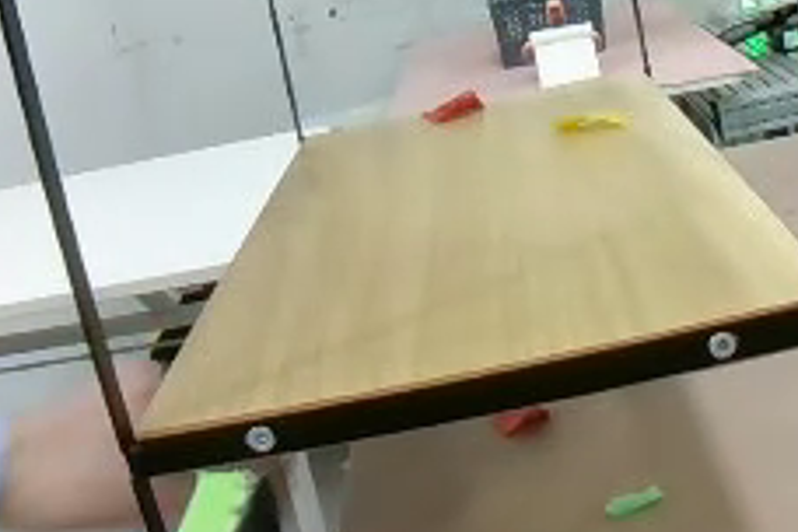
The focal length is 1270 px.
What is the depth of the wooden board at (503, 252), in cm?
43.0
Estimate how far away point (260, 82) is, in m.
3.610
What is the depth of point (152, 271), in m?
1.121
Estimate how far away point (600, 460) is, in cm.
60.5
